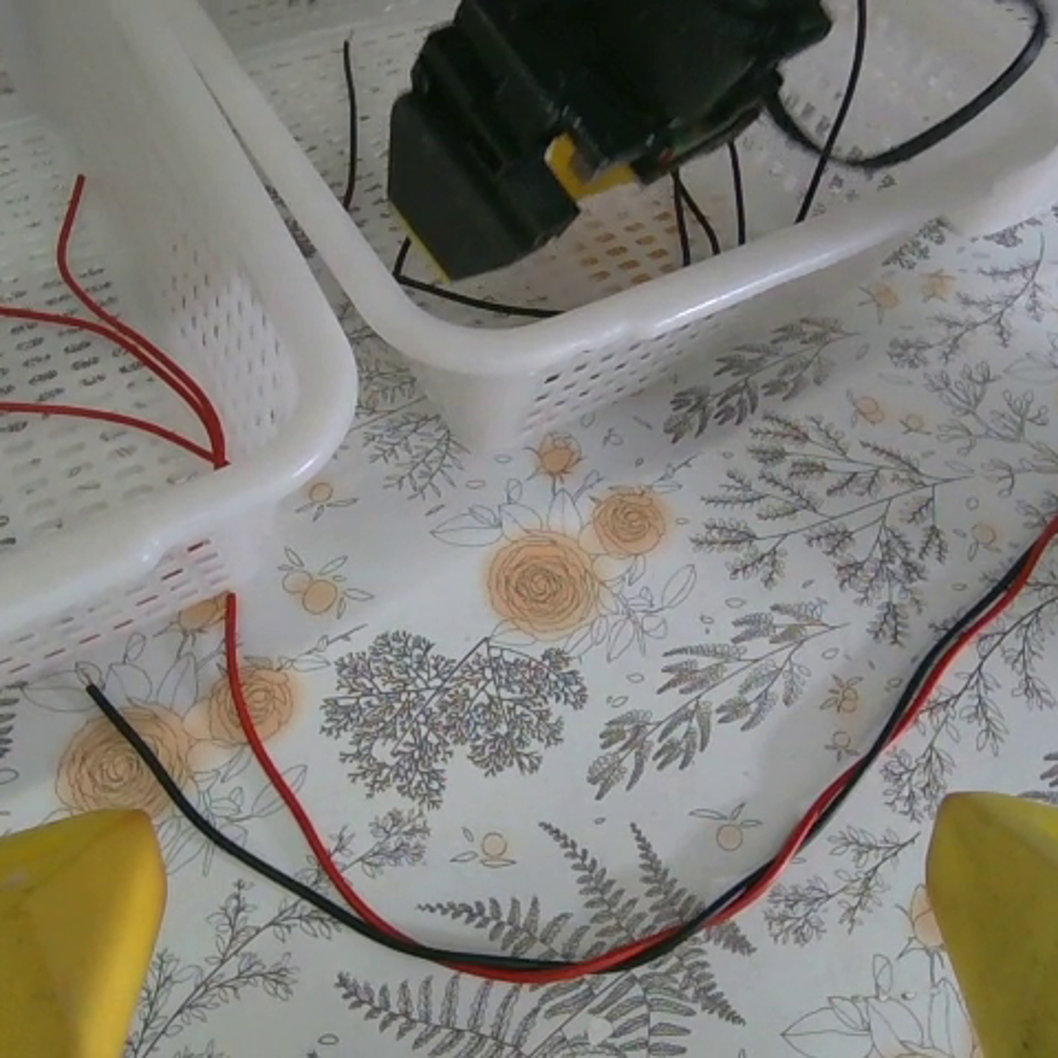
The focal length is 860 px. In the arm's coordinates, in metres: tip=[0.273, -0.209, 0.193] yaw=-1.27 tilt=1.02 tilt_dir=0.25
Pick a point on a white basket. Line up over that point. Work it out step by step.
White basket: pixel (38, 89)
Where the gripper would land: (492, 984)
Offset right in the picture ~ -0.216 m
Offset up in the picture ~ 0.358 m
Picture right, in the arm's axes = (cos(yaw), sin(yaw)) = (cos(-1.27), sin(-1.27)) = (0.296, -0.955)
Picture up, in the arm's axes = (-sin(yaw), cos(yaw)) = (0.955, 0.296)
Move = offset right * picture right + offset up * picture up = -0.216 * (0.296, -0.955) + 0.358 * (0.955, 0.296) = (0.278, 0.312) m
Goal = tip + move = (0.273, -0.209) + (0.278, 0.312) = (0.551, 0.103) m
Distance to move = sqrt(0.278**2 + 0.312**2) = 0.418 m
Lined up to begin with (within 0.02 m)? 0.418 >= 0.02, so no
